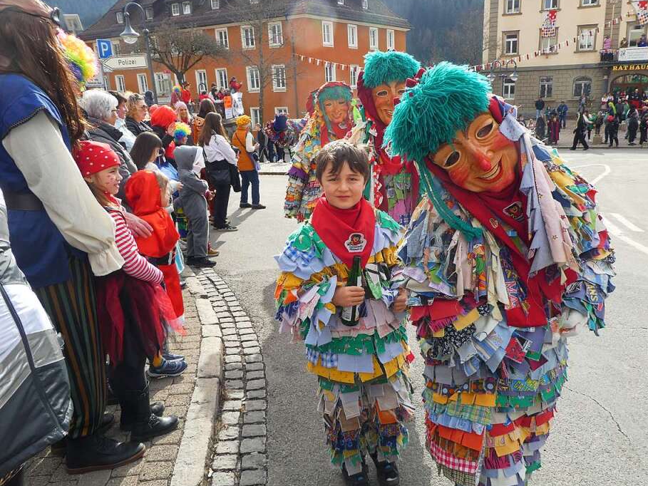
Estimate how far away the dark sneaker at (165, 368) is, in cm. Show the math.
Edge pixels: (148, 367), (187, 367)
Actual size across the view ≈ 27.6 cm
Apparent size = 187 − 148 = 39 px
Focal length ≈ 510 px
Distance from the camera = focal length × actual size ÷ apparent size = 510 × 27.6 ÷ 39 = 360.9 cm
